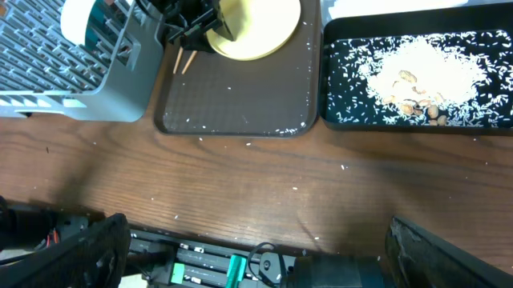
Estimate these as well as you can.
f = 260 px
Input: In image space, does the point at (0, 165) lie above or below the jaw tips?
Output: above
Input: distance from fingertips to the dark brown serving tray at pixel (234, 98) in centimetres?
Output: 38.3
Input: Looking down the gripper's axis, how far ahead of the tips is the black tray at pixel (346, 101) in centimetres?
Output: 31.8
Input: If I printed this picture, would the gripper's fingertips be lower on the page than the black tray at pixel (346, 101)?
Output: yes
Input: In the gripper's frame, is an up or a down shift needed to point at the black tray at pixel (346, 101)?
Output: down
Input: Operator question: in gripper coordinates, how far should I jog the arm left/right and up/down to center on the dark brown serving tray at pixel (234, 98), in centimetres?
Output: left 3.7, down 4.9
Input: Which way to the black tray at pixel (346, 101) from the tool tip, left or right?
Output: right
